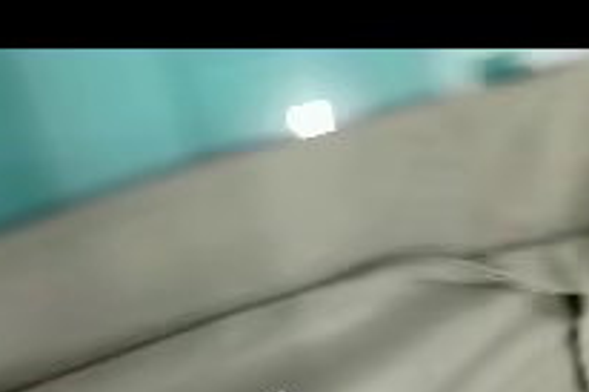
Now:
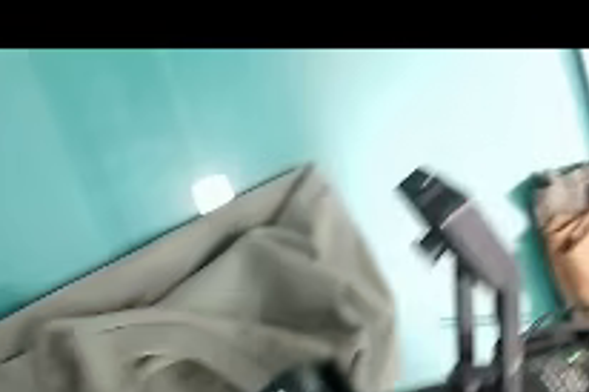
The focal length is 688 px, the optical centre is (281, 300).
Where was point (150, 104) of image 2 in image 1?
out of view
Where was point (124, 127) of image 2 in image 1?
out of view
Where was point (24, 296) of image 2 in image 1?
out of view
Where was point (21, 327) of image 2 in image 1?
out of view
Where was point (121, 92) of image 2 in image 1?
out of view
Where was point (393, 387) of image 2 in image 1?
out of view
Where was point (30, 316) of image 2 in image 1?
out of view
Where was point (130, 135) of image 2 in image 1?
out of view
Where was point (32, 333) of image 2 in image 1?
out of view
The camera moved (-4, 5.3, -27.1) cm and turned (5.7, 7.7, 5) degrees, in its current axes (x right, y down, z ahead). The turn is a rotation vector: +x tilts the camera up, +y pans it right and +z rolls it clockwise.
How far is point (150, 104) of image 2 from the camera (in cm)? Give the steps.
Match in image 1: out of view, so can't triangulate
Estimated depth ~ 45.0 cm
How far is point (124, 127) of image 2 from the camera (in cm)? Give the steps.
Match in image 1: out of view, so can't triangulate
Estimated depth ~ 43.6 cm
